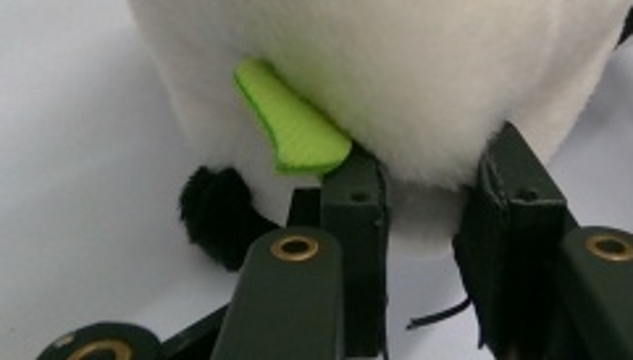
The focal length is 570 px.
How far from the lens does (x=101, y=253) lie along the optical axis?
0.145 m

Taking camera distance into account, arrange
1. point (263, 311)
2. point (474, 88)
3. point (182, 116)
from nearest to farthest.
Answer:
point (263, 311) < point (474, 88) < point (182, 116)

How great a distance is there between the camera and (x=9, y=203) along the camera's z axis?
5.59 inches

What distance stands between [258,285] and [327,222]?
0.052 ft

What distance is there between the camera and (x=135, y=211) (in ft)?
0.501

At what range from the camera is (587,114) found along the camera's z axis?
0.254 m

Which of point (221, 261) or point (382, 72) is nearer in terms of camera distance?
point (382, 72)

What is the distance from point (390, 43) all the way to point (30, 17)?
124 mm

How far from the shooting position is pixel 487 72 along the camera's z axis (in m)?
0.083

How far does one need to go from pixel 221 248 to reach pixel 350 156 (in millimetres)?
63

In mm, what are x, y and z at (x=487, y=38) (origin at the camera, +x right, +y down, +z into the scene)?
(27, -22, 87)

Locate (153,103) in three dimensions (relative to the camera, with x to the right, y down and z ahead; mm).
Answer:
(-47, -22, 169)

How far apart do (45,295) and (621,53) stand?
29.4 cm

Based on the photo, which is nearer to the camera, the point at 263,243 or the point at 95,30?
the point at 263,243

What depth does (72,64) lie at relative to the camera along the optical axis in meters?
0.165

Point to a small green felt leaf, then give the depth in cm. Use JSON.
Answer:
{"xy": [290, 122], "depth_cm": 9.0}

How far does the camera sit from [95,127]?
159 millimetres

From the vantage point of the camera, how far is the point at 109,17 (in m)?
0.177
